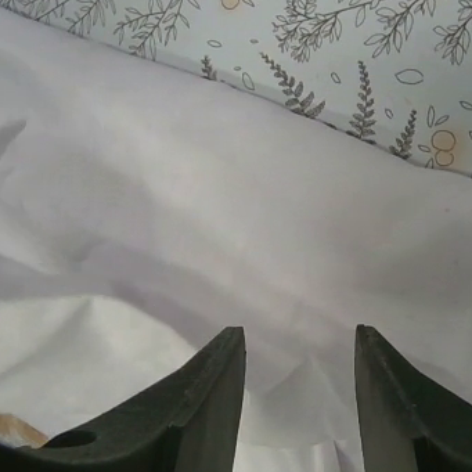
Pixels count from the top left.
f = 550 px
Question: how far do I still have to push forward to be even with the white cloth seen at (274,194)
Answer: That'd be 9.2 cm.

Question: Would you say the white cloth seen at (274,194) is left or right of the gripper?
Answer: Pretty sure it's left.

